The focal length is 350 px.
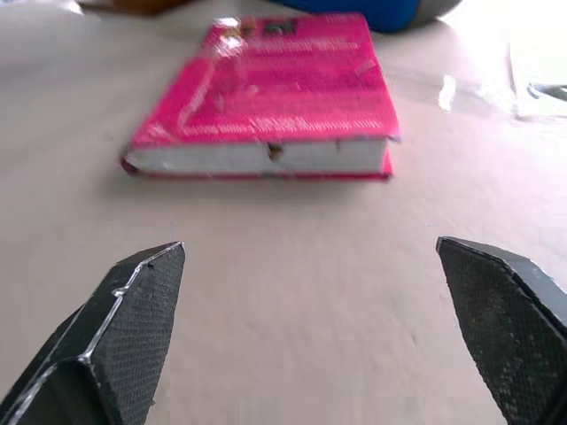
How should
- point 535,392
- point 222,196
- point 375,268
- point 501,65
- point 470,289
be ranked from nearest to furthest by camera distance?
point 535,392 < point 470,289 < point 375,268 < point 222,196 < point 501,65

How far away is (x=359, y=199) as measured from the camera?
0.183 metres

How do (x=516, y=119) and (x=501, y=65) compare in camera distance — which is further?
(x=501, y=65)

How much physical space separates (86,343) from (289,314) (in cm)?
9.1

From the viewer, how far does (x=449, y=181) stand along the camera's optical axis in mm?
189

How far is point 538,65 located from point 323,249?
264 mm

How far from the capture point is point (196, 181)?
200 mm

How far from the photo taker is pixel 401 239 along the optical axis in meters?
0.161

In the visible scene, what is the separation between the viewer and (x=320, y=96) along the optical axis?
0.215 metres

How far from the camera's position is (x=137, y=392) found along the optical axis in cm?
6.8

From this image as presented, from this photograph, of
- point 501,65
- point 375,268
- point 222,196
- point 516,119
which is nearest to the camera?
point 375,268

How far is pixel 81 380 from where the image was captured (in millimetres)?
56

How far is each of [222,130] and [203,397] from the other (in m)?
0.132

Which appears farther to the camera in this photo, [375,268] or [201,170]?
[201,170]

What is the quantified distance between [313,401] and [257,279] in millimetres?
55

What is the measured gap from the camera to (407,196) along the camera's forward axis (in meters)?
0.182

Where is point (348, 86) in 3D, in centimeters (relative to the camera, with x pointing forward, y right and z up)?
(22.4, 4.5, 8.1)

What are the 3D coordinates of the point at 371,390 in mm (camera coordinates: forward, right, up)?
(115, 31, -59)

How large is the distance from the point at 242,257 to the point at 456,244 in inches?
3.72

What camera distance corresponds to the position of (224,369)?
124mm

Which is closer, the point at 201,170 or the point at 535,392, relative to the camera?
the point at 535,392

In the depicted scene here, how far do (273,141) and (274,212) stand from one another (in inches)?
1.46

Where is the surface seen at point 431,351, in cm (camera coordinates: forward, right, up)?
(12.3, 5.4, -4.9)
